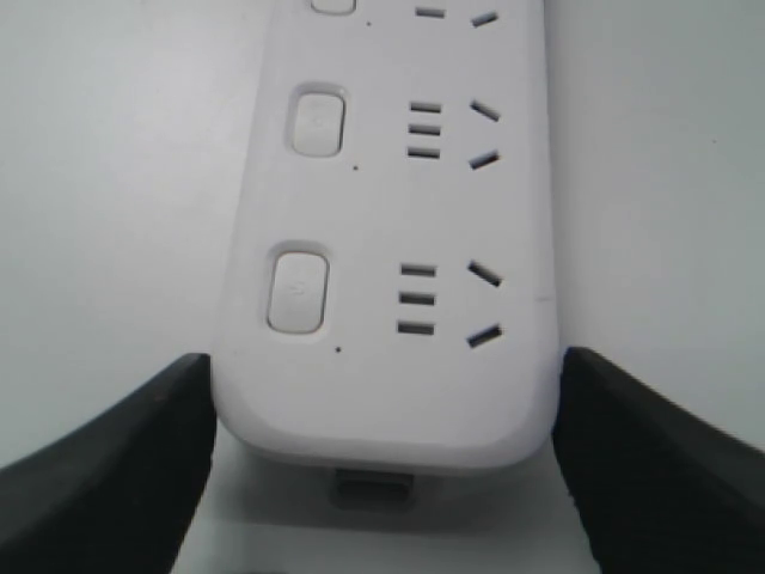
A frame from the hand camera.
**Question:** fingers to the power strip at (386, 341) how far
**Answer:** approximately 2.3 centimeters

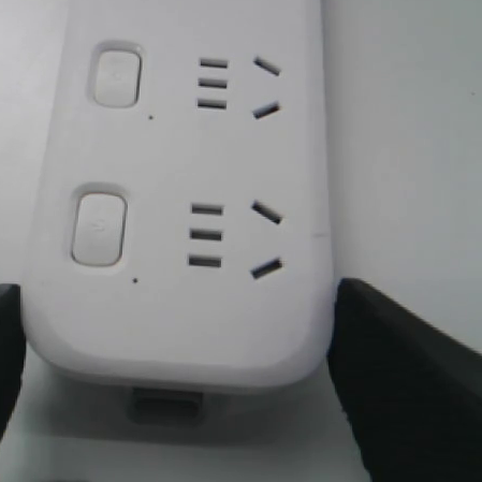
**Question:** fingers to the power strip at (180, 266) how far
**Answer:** approximately 2.4 centimeters

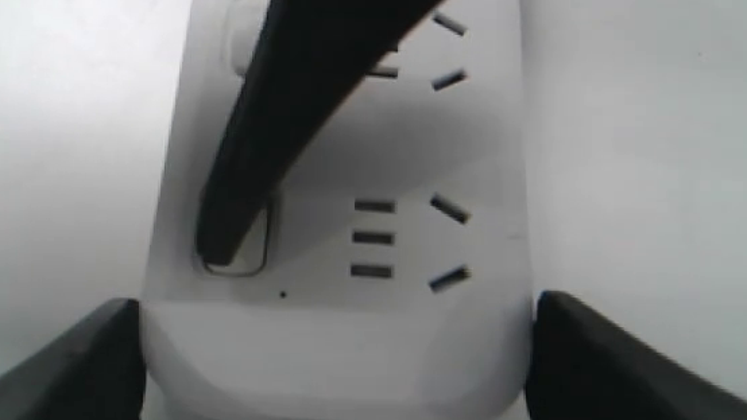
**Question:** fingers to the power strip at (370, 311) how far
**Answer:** approximately 2.1 centimeters

